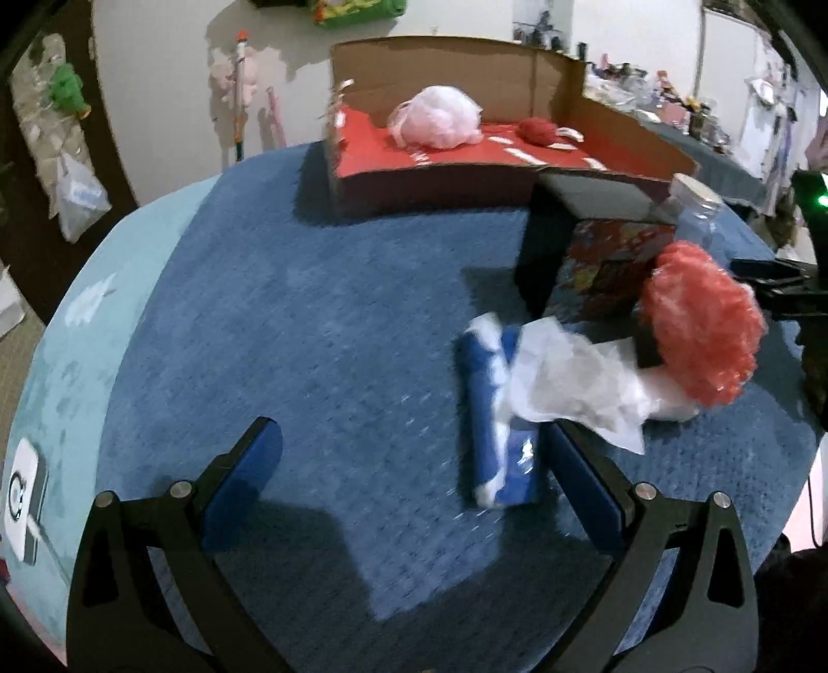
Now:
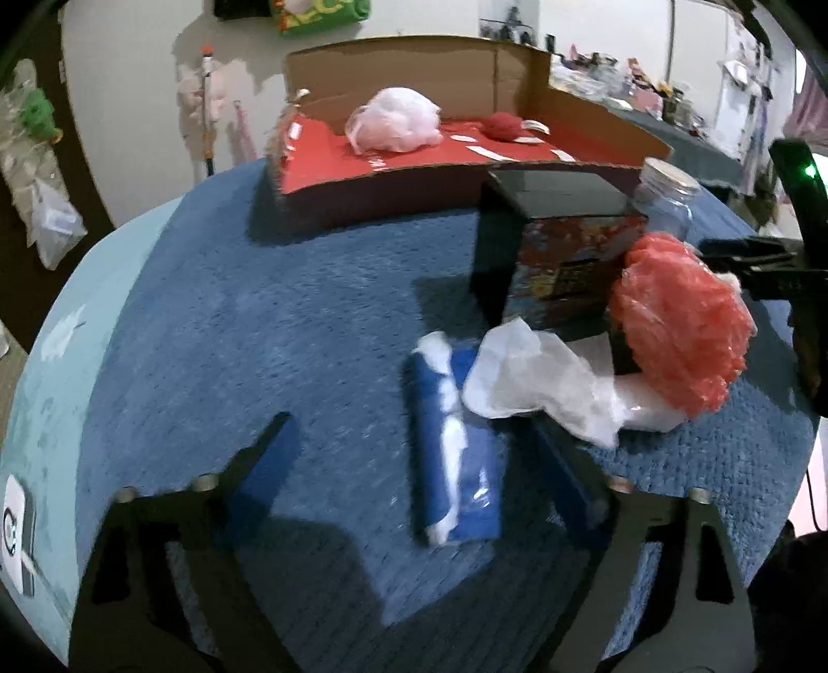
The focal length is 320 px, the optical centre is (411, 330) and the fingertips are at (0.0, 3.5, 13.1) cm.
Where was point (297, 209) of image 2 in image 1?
[349, 193]
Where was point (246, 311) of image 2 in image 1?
[296, 285]
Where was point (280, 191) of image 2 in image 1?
[335, 174]
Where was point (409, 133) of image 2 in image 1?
[451, 131]
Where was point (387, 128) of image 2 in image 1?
[432, 124]
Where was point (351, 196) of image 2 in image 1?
[401, 186]
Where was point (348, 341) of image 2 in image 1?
[402, 318]
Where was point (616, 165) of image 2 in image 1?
[646, 177]
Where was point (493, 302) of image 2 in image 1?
[538, 293]
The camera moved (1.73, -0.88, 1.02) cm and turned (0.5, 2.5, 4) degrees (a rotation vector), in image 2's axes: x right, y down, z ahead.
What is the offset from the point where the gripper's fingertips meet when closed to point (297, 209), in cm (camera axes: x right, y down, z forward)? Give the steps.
Same point in image 1: (349, 193)
Lens distortion: too large to triangulate
Depth by eye ≈ 18.0 cm
Right of the camera ≈ -7.1 cm
Down from the camera ≈ -7.5 cm
Offset = (right, down, depth) − fingertips = (-7.1, -7.5, 18.0) − (0.0, 3.5, 13.1) = (-7.1, -11.0, 4.9) cm
Between the fingers? no
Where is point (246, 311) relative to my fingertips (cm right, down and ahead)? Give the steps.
Same point in image 1: (296, 285)
Lens distortion: too large to triangulate
Depth by eye ≈ 15.7 cm
Right of the camera ≈ -9.0 cm
Down from the camera ≈ -1.0 cm
Offset = (right, down, depth) − fingertips = (-9.0, -1.0, 15.7) − (0.0, 3.5, 13.1) = (-9.0, -4.5, 2.6) cm
Between the fingers? no
